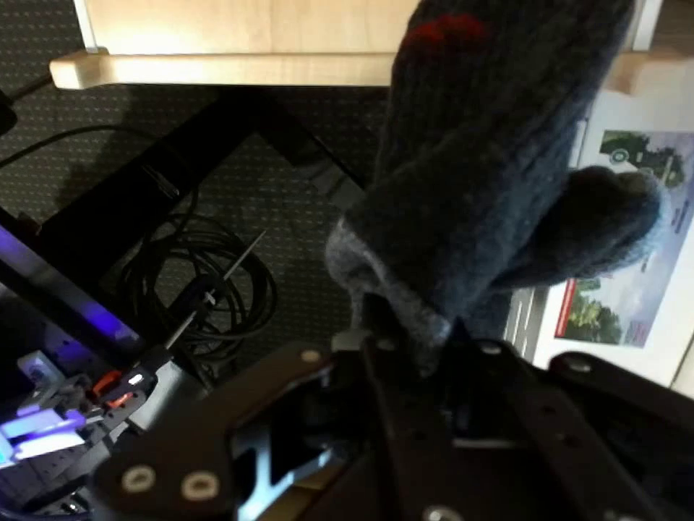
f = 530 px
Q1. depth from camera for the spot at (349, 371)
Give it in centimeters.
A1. 12.4 centimeters

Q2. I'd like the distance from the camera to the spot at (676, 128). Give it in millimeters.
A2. 405 millimeters

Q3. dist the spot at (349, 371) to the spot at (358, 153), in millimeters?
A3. 1021 millimeters

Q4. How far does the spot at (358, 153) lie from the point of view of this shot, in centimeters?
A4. 111.4 centimeters

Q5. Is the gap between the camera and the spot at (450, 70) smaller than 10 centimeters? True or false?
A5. false

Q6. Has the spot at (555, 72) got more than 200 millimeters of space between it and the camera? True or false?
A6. false

